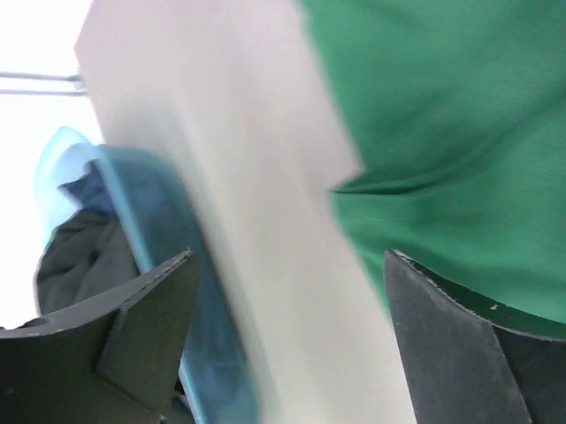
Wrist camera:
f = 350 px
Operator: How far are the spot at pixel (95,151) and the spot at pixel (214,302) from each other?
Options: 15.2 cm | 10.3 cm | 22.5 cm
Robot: 15.2 cm
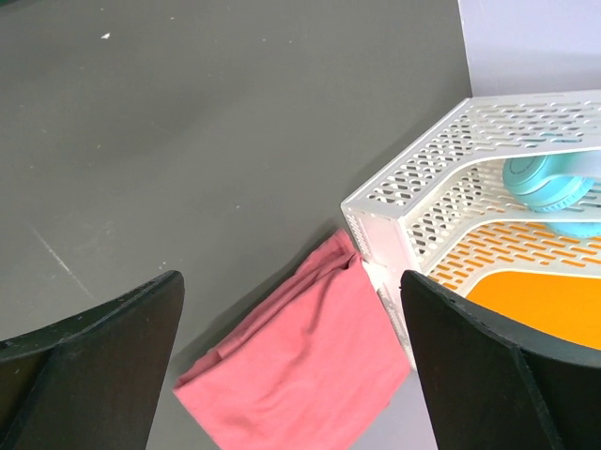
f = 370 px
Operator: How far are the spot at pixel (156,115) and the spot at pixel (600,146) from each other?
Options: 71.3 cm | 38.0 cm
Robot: 38.0 cm
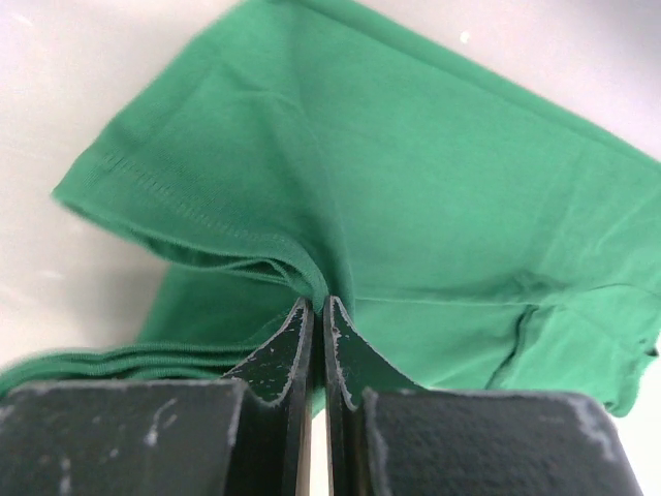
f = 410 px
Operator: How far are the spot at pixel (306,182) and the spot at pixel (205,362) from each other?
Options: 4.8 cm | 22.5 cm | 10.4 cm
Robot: 10.4 cm
